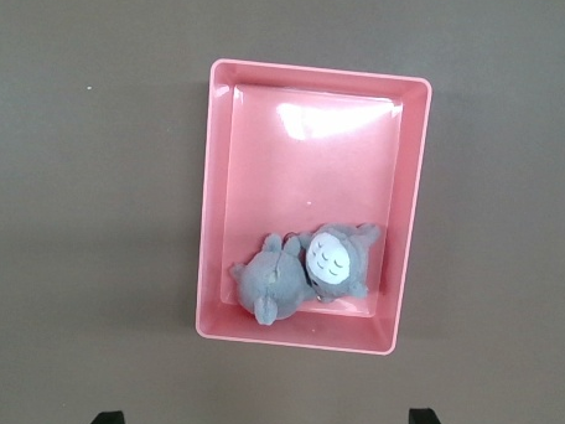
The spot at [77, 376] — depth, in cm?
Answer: That's 69.6 cm.
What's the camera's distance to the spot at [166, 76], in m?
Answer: About 0.632 m from the camera.
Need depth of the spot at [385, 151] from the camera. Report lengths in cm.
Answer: Around 62.9 cm.
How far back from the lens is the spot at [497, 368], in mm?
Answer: 661 mm.
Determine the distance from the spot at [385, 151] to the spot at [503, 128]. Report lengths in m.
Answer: My estimate is 0.154 m.
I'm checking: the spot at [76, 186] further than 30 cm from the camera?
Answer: Yes.
